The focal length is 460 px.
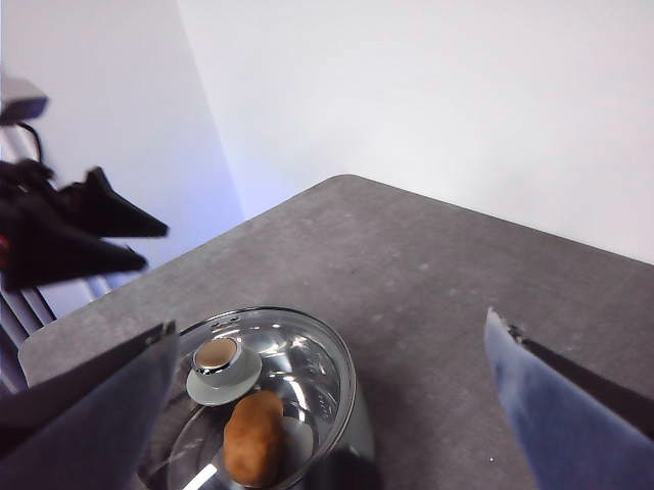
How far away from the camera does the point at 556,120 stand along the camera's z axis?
0.71 m

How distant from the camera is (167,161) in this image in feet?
4.65

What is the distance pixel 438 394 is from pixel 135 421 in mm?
526

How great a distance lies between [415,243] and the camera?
2.786ft

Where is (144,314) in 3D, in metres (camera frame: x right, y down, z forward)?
(-0.328, 0.123, 0.795)

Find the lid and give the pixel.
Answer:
(308,357)

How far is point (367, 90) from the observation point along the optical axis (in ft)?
3.19

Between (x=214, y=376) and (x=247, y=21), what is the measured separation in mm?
995

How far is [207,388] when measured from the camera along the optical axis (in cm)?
42.2

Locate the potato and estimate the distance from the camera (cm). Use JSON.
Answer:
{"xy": [253, 440], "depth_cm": 6.0}

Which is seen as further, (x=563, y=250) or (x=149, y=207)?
(x=149, y=207)

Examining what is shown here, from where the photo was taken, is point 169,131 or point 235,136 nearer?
point 169,131

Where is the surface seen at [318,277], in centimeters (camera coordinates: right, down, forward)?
(-3.0, 5.9, 80.9)

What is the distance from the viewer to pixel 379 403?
0.284 feet

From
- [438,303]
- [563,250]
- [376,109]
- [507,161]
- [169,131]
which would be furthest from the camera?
[169,131]

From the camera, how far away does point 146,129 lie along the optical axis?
4.381 ft

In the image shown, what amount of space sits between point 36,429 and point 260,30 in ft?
3.94

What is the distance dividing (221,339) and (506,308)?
42.3 centimetres

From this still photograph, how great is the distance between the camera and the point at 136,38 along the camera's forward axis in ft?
4.00
